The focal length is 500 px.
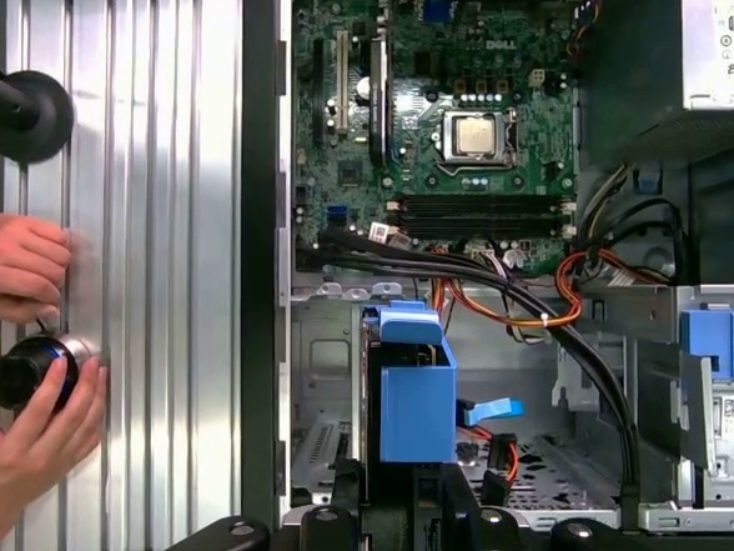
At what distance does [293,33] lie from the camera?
0.435 m

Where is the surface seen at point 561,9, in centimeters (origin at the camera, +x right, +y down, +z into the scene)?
(16.9, -23.1, 42.8)

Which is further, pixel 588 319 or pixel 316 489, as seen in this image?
pixel 588 319

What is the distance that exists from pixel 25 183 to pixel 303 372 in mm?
312

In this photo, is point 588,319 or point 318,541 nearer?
point 318,541

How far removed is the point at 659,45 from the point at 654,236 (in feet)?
0.592

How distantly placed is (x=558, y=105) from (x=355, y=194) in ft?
0.640

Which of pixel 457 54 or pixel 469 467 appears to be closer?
pixel 469 467

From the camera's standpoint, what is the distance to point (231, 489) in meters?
0.445

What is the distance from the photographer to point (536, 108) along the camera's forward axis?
0.432 metres

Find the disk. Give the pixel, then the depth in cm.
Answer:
(415, 397), 13.1 cm

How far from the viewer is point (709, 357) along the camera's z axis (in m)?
0.247

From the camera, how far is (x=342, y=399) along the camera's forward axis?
44.0cm

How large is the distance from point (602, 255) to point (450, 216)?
126 millimetres

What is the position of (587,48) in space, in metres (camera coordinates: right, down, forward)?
(0.189, -0.195, 0.423)

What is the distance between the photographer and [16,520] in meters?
0.437

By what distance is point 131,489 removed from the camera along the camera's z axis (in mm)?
446

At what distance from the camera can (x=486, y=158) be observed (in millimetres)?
426
